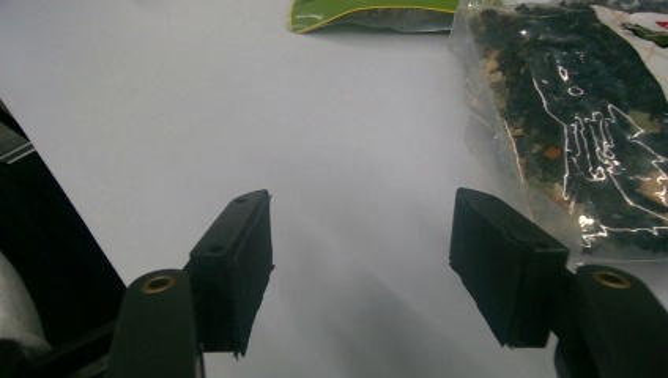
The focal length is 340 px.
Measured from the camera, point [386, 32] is 9.0 in away.
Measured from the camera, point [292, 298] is 5.2 in away.
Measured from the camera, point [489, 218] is 3.2 in away.
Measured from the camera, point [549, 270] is 2.6 in away.
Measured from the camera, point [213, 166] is 6.7 in away.
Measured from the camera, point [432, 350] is 4.7 in away.
